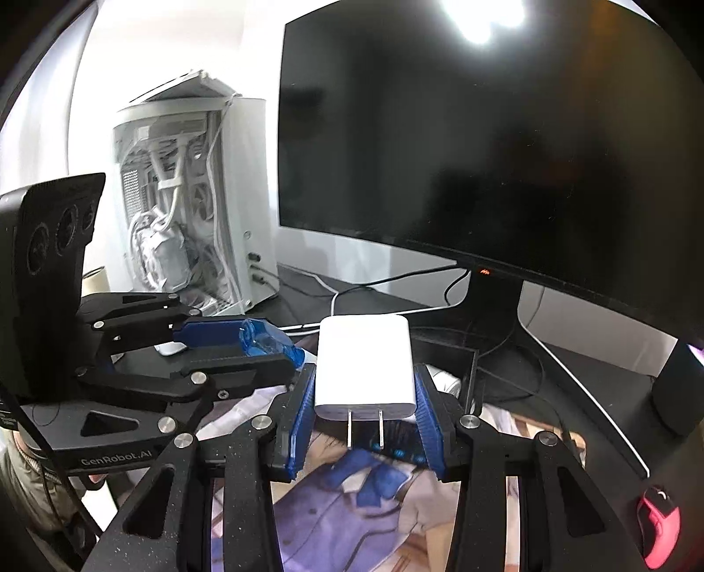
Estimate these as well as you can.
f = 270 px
depth order the printed desk mat at (x=374, y=497) vs the point at (x=186, y=206) - farther:
the point at (x=186, y=206)
the point at (x=417, y=222) z distance from camera:
10.8 inches
depth reading for the white wall charger at (x=365, y=365):
4.2 inches
